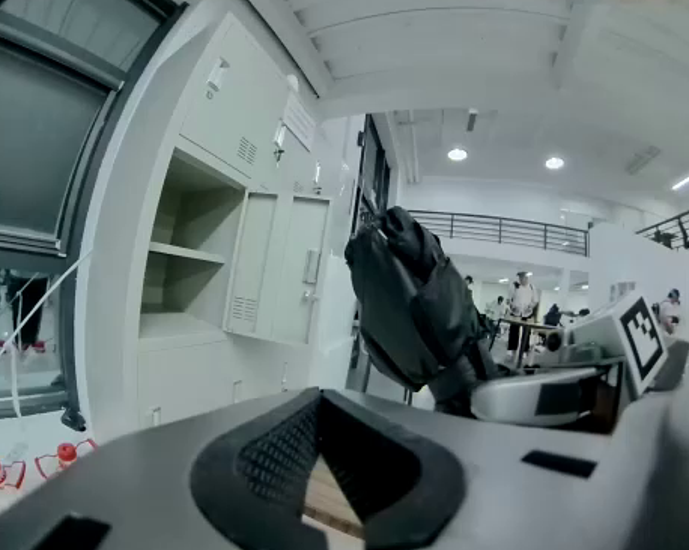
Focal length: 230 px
Operator: Can you measure the spot at pixel 378,359 to the spot at pixel 220,386? Report lengths in centimeters. Answer in JSON.
Robot: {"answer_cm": 60}
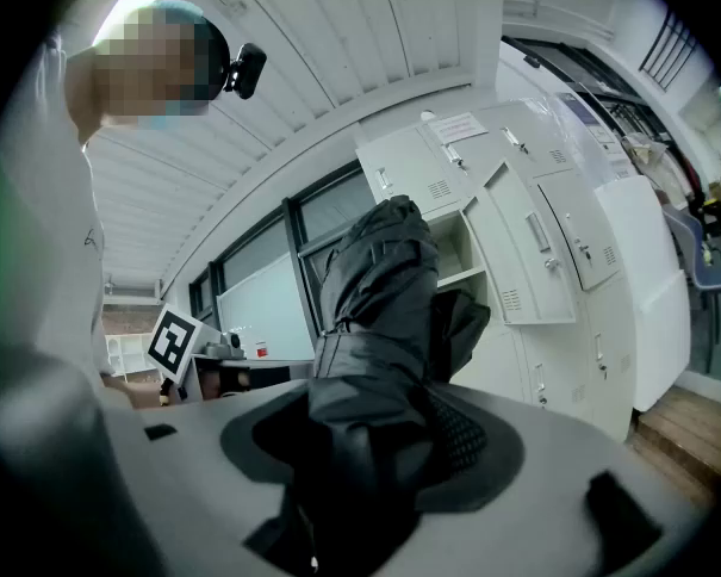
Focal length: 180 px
Operator: Can you measure the umbrella near 377,308 to the spot at pixel 527,208? Report lengths in centimeters. Answer in JSON.
Robot: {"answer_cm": 48}
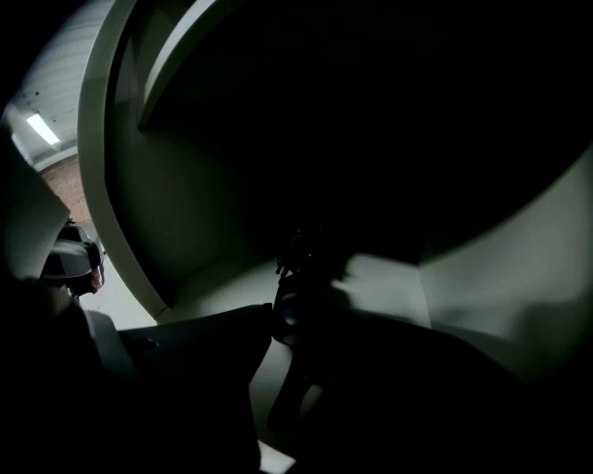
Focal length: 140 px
Operator: Can you measure the spot at pixel 356,288 to the spot at pixel 365,259? Report lengths in centimeters. Answer in JSON.
Robot: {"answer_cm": 6}
